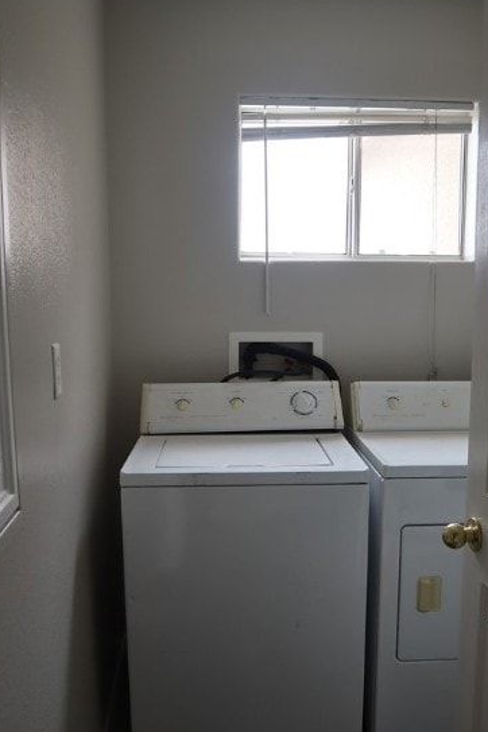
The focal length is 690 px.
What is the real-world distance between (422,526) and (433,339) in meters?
0.91

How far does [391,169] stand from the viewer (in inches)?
105

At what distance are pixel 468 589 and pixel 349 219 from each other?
167cm

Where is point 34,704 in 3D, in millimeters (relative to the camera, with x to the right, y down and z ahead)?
(-388, 626, 1244)

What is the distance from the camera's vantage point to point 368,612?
2068 mm

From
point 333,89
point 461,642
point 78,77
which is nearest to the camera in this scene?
point 461,642

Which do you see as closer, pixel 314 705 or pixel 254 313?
pixel 314 705

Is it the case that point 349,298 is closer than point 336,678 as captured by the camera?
No

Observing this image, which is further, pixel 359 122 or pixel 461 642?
pixel 359 122

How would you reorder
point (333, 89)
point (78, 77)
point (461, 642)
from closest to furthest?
point (461, 642), point (78, 77), point (333, 89)

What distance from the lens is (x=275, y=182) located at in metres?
2.65

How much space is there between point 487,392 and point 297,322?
1363 mm

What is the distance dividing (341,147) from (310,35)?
1.29 feet

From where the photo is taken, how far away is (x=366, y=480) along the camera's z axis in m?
1.95

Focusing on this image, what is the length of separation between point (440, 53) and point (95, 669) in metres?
2.37

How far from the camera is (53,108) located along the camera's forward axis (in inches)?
62.1

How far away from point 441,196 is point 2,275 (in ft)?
6.65

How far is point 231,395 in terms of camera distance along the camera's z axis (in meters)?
2.46

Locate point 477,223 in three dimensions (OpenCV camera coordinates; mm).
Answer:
(450, -273, 1335)

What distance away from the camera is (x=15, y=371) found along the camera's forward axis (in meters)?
1.19

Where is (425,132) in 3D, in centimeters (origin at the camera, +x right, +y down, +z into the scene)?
(68, -87, 264)

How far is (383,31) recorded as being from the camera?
2514 mm

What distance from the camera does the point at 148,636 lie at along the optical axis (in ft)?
6.43
